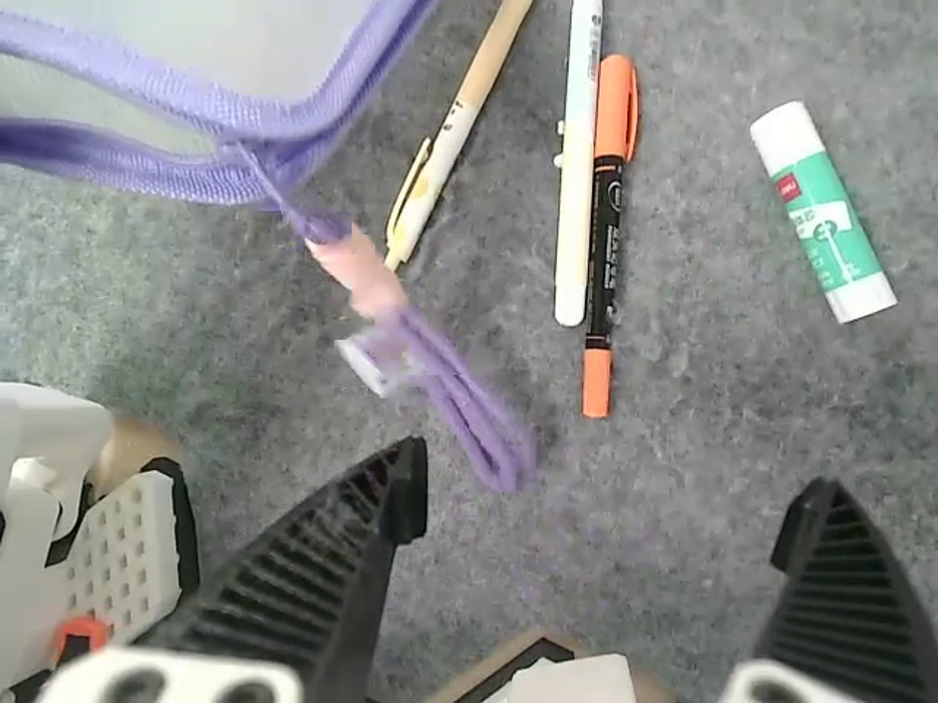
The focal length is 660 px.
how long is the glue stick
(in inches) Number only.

3.3

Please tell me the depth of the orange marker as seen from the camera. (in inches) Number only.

10.1

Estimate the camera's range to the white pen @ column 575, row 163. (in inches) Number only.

10.2

